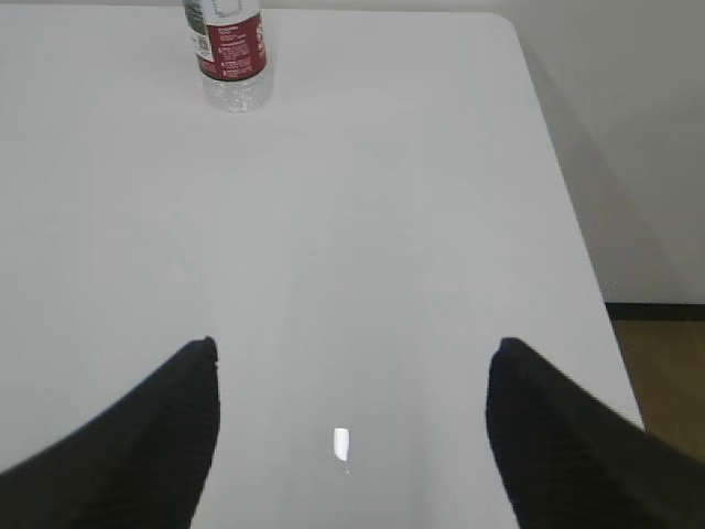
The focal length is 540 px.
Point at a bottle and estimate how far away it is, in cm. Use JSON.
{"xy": [226, 27], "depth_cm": 44.1}
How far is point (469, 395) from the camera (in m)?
0.347
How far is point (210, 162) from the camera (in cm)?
46.8
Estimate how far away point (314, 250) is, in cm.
41.4
